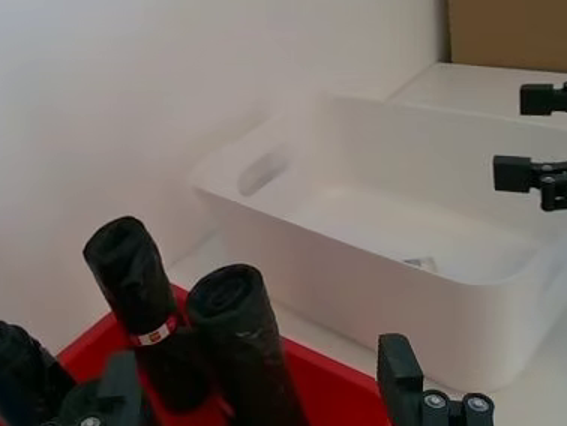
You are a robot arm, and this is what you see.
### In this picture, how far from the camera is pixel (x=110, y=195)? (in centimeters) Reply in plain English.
The range from the camera to pixel (x=110, y=195) is 54.4 cm.

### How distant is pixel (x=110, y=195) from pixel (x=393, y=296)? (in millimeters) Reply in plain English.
A string stretched from pixel (x=393, y=296) to pixel (x=110, y=195) would measure 281 mm.

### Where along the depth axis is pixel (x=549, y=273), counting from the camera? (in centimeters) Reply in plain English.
The distance from the camera to pixel (x=549, y=273) is 38.2 cm.

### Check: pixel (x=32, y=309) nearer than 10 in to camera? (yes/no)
no

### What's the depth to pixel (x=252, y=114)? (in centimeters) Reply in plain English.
In this image, the depth of pixel (x=252, y=114) is roughly 66.0 cm.

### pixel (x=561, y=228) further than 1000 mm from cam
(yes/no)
no

